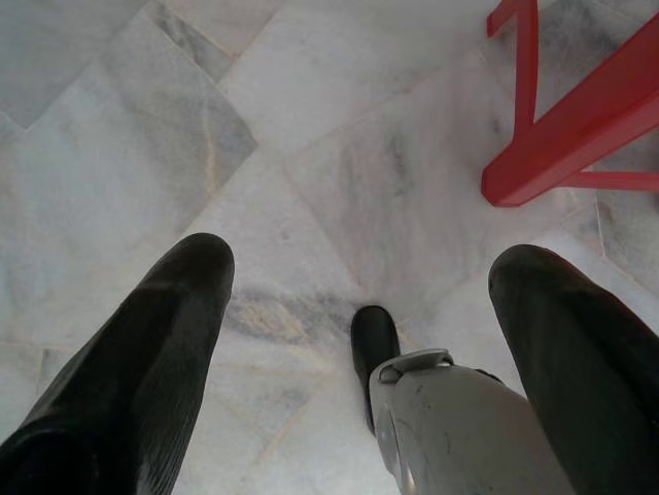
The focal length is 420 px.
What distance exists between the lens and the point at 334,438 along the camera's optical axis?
0.622 meters

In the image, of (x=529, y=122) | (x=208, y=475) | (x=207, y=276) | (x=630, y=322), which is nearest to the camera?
(x=630, y=322)

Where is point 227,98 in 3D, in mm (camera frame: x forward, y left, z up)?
(697, 171, 242)

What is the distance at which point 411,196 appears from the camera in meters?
0.667

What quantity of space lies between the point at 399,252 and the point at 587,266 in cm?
29.6

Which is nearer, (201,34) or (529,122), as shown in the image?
(529,122)

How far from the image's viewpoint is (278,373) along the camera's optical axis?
636 mm

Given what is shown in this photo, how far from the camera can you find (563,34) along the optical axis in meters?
0.702

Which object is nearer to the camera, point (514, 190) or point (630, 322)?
point (630, 322)

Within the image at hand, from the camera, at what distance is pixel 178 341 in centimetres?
6.8

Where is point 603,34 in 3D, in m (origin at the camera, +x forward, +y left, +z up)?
(0.702, -0.462, 0.353)

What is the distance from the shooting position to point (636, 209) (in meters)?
0.662

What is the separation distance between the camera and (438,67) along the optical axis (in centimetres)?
69.6

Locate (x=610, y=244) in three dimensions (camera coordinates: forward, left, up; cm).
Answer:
(65.5, -44.1, -0.1)

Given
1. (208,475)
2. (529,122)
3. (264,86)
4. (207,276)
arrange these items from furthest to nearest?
(264,86), (208,475), (529,122), (207,276)

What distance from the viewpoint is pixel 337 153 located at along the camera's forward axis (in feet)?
2.229

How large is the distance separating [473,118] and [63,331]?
73.6cm

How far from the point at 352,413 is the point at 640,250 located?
0.517 metres

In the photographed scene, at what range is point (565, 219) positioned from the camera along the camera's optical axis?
660 mm

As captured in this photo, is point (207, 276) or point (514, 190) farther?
point (514, 190)

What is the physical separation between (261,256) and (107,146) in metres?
0.317

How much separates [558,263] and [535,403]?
3.0 cm

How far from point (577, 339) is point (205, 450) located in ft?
2.185
